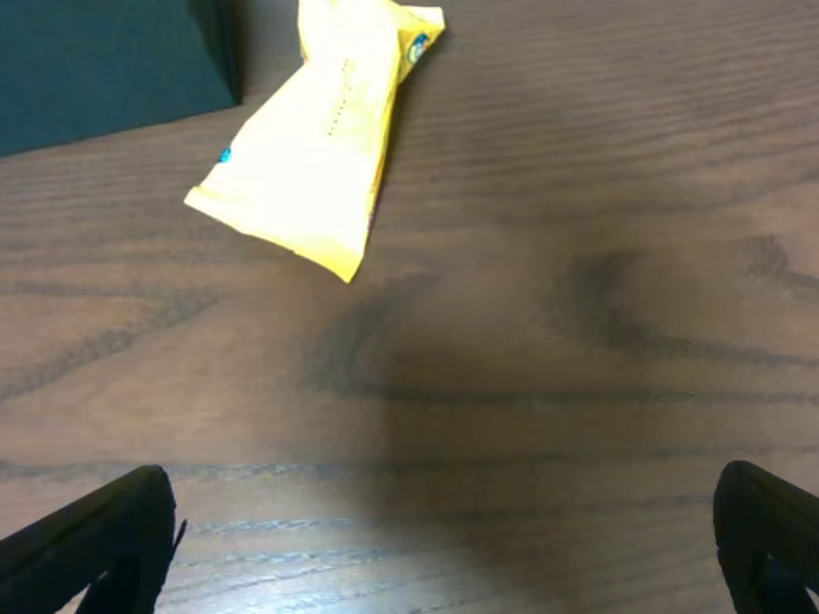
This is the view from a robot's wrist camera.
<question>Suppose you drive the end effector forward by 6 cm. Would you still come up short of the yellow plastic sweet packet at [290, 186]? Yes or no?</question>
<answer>Yes.</answer>
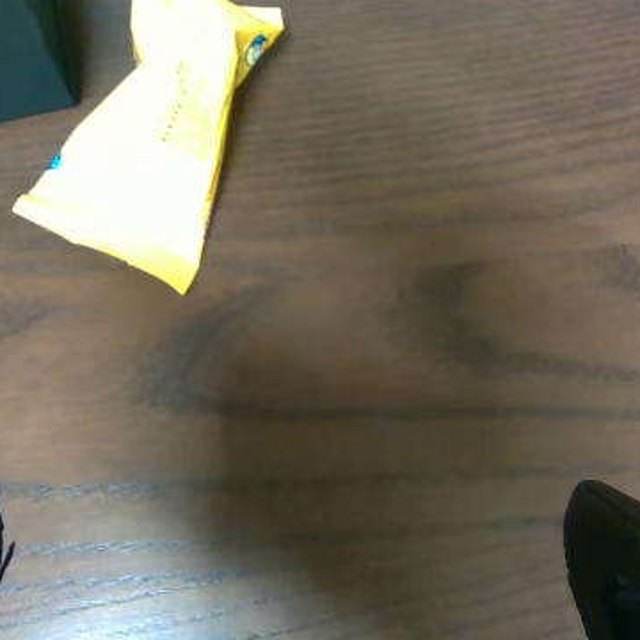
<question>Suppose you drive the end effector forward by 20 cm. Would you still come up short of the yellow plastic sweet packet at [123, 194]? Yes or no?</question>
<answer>No.</answer>
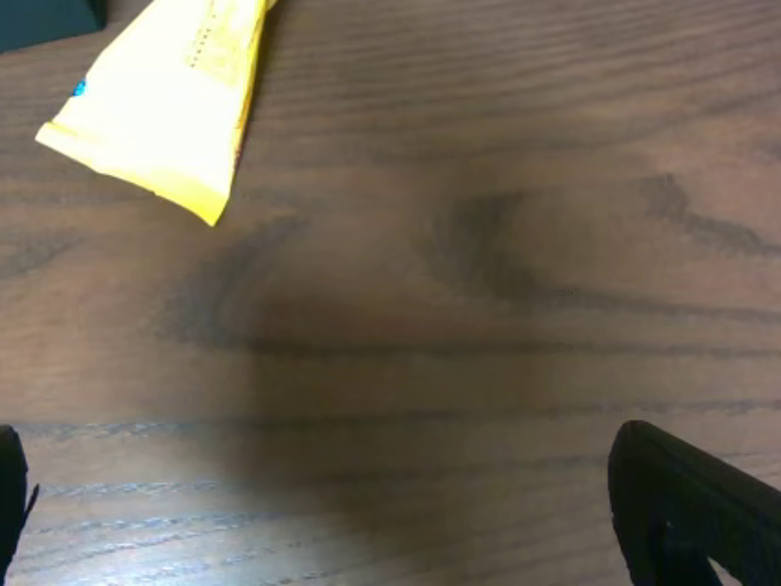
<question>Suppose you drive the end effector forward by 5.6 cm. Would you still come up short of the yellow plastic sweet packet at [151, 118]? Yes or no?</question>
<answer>Yes.</answer>
